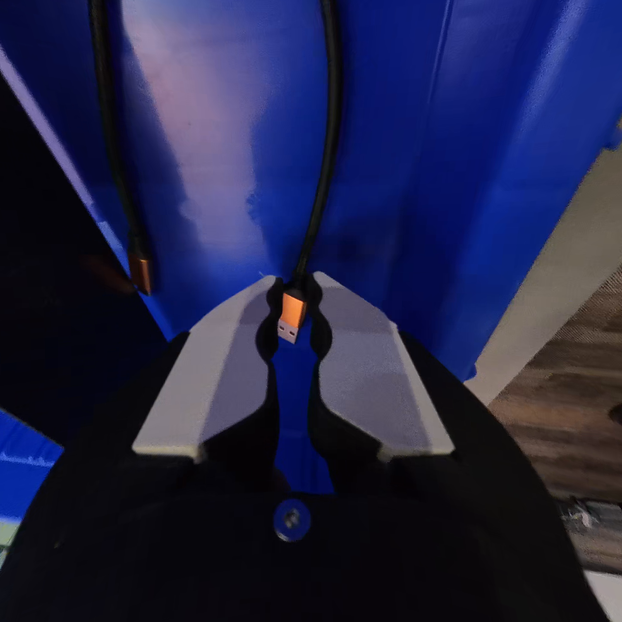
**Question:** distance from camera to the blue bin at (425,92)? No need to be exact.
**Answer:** It's 0.09 meters away.

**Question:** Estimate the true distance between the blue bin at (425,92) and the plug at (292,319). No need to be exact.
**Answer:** Roughly 0.10 meters.

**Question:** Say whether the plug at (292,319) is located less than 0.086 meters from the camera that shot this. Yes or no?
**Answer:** no

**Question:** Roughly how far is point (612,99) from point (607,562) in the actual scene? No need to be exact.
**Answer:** I get 4.65 meters.

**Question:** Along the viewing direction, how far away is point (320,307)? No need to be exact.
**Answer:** Depth: 0.10 meters.

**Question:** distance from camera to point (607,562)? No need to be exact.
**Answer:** Approximately 3.08 meters.

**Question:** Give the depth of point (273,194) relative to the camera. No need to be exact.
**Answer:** 0.12 meters from the camera.

